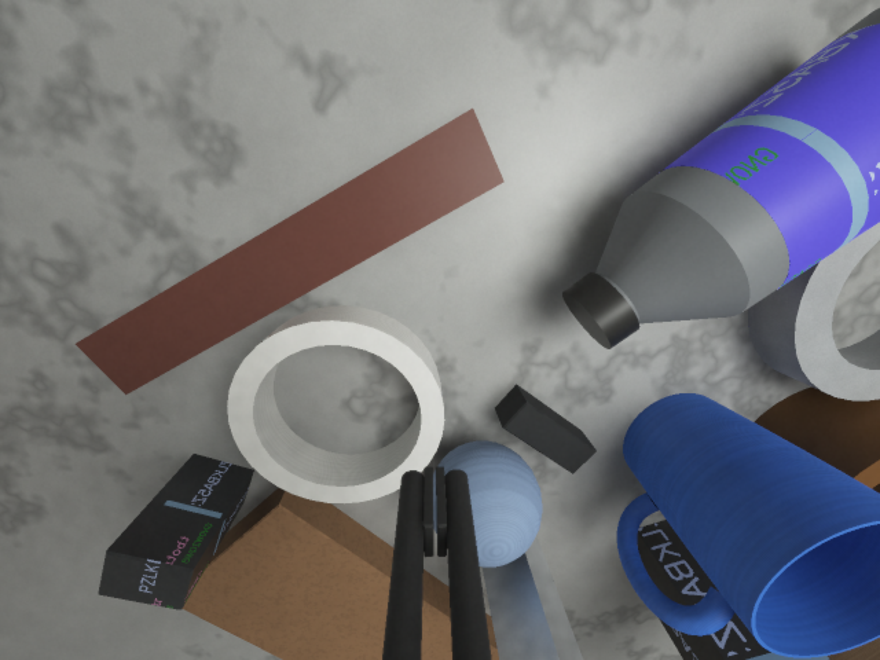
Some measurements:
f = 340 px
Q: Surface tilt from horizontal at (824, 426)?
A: approx. 90 degrees
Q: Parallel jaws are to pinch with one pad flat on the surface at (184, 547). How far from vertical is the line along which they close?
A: approx. 90 degrees
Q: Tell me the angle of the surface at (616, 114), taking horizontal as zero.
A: approx. 0 degrees
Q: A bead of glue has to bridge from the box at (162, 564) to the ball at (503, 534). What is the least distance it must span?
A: approx. 4 inches
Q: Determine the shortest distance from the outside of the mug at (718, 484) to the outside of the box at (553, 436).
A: approx. 1 inch
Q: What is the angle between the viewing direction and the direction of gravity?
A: approx. 20 degrees
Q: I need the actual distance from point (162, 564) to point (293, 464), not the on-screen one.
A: approx. 2 inches
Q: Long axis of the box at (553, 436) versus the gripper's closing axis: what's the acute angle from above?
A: approx. 38 degrees
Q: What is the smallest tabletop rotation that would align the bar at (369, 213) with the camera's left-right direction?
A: approx. 28 degrees
